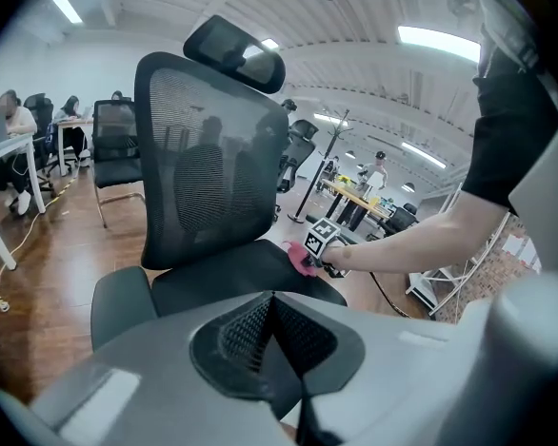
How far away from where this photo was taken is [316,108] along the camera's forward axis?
3583 millimetres

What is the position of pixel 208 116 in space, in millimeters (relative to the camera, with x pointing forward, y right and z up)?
(267, -160, 248)

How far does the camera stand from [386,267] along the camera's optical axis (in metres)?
0.259

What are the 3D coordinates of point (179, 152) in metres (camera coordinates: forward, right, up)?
(0.247, -0.207, 0.151)

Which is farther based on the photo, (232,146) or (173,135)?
(232,146)

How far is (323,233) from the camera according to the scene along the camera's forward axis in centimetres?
37.6

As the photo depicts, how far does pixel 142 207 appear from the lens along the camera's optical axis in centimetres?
99.7

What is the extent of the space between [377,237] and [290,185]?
2340 millimetres

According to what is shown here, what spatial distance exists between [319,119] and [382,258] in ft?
15.507

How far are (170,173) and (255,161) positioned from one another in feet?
0.784

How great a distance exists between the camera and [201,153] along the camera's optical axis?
0.934 ft

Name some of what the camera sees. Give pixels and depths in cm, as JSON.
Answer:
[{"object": "seat", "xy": [240, 276], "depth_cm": 40.1}, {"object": "cloth", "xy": [300, 258], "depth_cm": 50.5}]

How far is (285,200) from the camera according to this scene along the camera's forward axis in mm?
2566

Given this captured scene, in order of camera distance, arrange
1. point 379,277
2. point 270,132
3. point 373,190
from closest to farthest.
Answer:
point 270,132 < point 373,190 < point 379,277

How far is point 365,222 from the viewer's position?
11.563ft

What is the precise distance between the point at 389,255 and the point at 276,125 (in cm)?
48.3

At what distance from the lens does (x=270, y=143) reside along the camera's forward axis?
0.432 metres

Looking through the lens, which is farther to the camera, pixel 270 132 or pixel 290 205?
pixel 290 205
